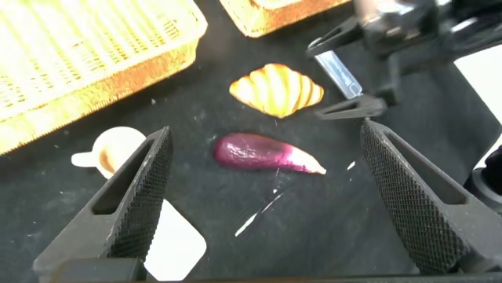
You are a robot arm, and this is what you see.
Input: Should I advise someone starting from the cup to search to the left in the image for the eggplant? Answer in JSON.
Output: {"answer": "no"}
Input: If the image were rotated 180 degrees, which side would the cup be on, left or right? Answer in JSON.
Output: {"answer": "right"}
